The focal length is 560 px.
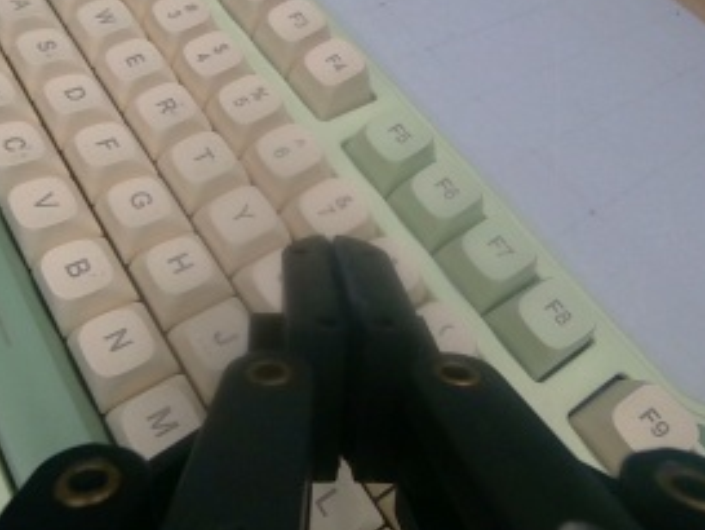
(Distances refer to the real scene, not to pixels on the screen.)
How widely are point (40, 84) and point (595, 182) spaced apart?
18.6cm

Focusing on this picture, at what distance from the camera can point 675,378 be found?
179mm

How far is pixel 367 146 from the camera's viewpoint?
0.14m

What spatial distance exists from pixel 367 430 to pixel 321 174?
2.93 inches

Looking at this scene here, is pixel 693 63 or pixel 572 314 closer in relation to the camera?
pixel 572 314

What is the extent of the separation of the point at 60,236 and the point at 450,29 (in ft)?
0.61

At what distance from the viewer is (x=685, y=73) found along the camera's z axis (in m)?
0.27

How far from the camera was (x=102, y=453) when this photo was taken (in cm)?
5.8

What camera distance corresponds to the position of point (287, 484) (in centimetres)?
5.4

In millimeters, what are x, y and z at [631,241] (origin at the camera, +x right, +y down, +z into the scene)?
(94, -8, 204)

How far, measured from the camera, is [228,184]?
0.13m

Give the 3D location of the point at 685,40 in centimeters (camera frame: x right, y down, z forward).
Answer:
(15.3, -10.5, 28.1)

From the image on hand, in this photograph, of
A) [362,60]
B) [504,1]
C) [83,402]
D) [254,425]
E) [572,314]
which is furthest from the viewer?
[504,1]

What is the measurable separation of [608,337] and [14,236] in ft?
0.45

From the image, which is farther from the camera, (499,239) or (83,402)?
(499,239)

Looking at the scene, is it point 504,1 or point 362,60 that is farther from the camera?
point 504,1

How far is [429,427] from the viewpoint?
0.07 metres

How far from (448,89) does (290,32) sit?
3.34 inches

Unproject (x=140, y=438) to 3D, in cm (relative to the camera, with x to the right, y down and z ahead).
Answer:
(-3.9, 3.2, 9.7)

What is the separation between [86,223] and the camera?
0.12 m

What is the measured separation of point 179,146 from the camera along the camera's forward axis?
0.433 feet

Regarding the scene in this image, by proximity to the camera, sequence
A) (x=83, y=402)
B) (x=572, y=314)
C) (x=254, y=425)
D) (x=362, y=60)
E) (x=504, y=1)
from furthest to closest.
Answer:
(x=504, y=1), (x=362, y=60), (x=572, y=314), (x=83, y=402), (x=254, y=425)

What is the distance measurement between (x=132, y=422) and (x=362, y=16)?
0.622 feet
